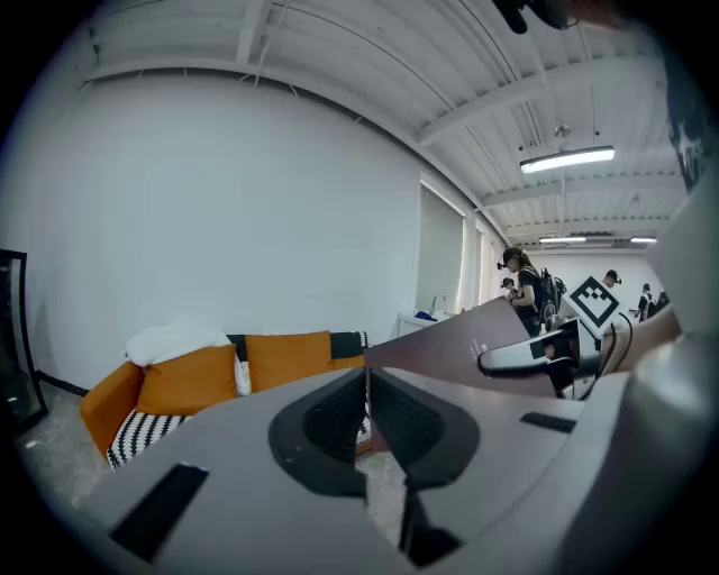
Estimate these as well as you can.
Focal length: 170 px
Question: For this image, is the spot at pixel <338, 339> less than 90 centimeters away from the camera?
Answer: No

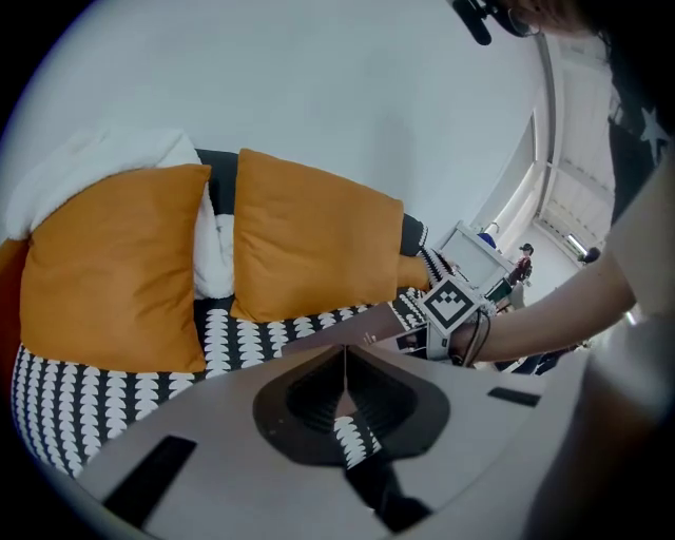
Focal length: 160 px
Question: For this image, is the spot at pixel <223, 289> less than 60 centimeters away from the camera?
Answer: Yes

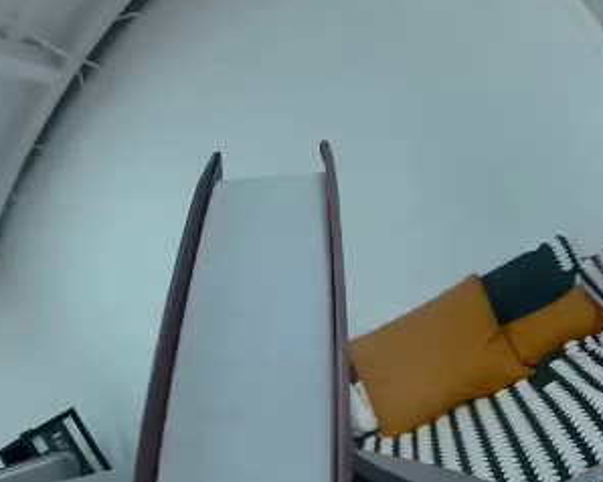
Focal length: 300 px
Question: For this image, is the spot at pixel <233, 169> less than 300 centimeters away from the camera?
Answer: Yes

